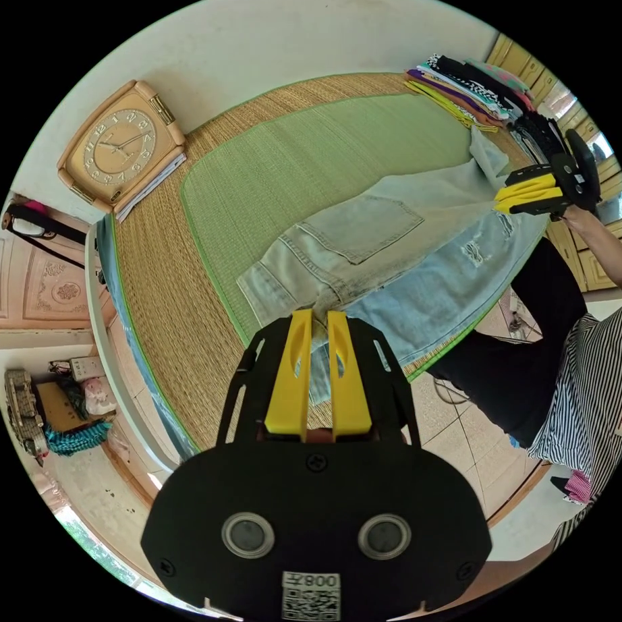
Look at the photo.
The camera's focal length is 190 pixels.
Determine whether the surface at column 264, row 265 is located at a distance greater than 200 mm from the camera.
Yes.
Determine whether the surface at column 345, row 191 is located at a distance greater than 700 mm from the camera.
No.
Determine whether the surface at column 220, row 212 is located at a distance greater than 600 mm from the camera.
No.
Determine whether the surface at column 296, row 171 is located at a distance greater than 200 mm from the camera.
Yes.
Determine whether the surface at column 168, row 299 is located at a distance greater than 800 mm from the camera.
No.
